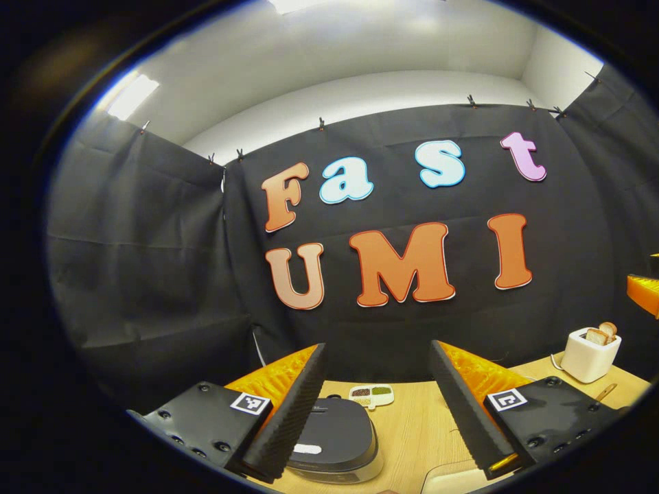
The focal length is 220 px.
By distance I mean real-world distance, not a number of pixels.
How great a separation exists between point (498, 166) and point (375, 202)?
51.2 centimetres

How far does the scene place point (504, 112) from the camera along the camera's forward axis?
558 mm

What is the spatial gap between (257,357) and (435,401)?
3.088 feet

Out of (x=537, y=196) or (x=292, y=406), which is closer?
(x=292, y=406)

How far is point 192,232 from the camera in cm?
94.3

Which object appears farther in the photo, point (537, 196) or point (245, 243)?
point (245, 243)

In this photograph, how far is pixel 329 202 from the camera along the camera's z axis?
898 mm

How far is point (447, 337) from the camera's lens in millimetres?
635

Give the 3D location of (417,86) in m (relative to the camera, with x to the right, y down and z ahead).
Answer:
(0.423, -1.032, 0.844)

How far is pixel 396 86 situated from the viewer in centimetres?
89.6

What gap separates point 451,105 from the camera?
688 mm

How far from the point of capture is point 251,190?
113.9 centimetres

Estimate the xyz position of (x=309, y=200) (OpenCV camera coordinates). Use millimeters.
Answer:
(-94, -230, 950)

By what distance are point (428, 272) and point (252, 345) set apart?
3.275 ft

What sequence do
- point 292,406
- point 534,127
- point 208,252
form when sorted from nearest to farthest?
point 292,406
point 534,127
point 208,252

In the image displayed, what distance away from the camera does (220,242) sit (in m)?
1.110

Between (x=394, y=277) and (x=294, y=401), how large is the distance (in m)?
0.700
